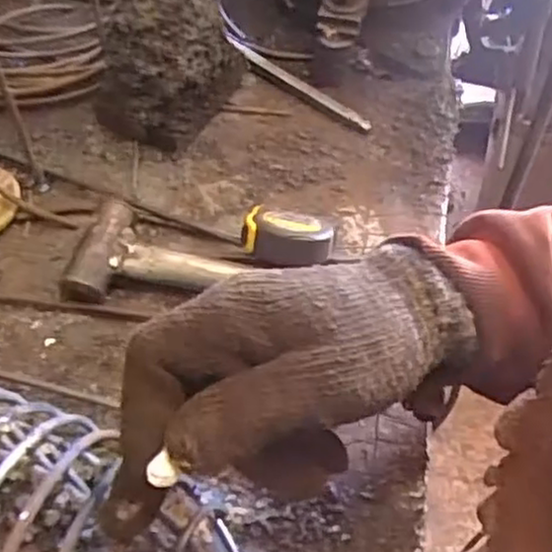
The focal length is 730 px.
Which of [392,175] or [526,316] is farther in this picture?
[392,175]

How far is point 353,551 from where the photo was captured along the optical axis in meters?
0.394

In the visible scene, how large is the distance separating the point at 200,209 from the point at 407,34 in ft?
0.778

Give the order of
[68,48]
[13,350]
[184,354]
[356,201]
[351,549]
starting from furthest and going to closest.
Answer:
[68,48] > [356,201] > [13,350] > [351,549] > [184,354]

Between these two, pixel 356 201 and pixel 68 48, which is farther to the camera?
pixel 68 48

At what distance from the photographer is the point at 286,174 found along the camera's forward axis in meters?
0.550

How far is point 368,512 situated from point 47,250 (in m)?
0.274

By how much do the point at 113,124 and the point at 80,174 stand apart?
0.046 m

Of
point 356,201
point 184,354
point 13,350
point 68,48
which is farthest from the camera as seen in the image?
point 68,48

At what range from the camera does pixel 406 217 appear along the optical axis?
53.1 centimetres

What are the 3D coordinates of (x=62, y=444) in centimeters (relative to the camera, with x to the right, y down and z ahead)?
(-10.2, 8.0, 35.3)

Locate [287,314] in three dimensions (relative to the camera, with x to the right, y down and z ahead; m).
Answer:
(0.005, 0.015, 0.293)

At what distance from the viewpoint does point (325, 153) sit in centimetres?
56.1

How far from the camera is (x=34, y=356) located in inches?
18.25

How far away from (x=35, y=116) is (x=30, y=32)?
98 millimetres

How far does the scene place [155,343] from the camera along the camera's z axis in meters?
0.292

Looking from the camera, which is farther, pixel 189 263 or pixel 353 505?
pixel 189 263

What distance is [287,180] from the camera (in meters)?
0.547

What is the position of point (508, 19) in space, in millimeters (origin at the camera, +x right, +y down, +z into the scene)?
(235, -259, 723)

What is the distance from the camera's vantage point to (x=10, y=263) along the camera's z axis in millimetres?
502

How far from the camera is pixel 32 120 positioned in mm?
560

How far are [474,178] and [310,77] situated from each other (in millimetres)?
1146

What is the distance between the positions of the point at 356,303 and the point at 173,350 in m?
0.077
